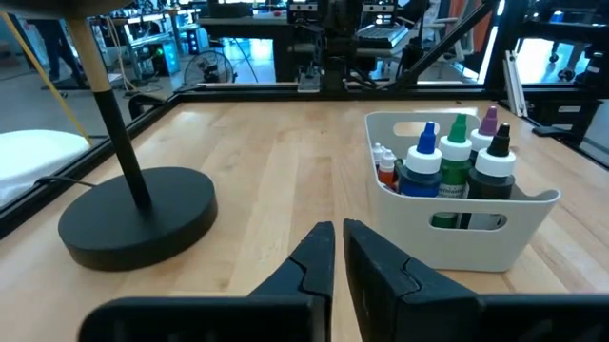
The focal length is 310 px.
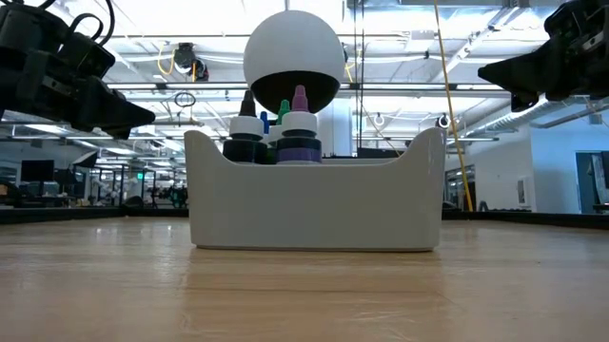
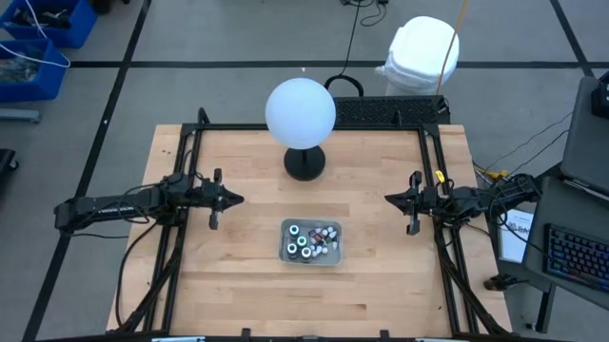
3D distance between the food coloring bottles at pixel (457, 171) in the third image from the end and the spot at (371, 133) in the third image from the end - 14 centimeters
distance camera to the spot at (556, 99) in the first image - 70 centimeters
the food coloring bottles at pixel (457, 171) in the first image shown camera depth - 26 centimeters
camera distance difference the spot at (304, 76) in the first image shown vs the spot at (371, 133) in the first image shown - 41 centimeters
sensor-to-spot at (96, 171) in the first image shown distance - 45 centimeters
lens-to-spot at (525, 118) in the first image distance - 61 centimeters
